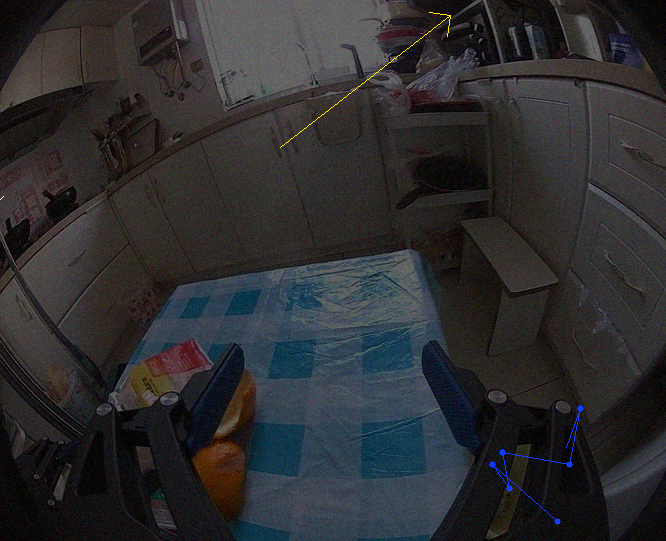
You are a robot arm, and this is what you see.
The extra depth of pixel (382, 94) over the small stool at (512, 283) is 18.0 cm.
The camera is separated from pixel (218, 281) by 48.1 cm.
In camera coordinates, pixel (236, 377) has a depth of 10.1 cm.
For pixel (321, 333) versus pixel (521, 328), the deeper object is pixel (521, 328).
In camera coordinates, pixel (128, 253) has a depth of 118.2 cm.
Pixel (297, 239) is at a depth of 119.0 cm.
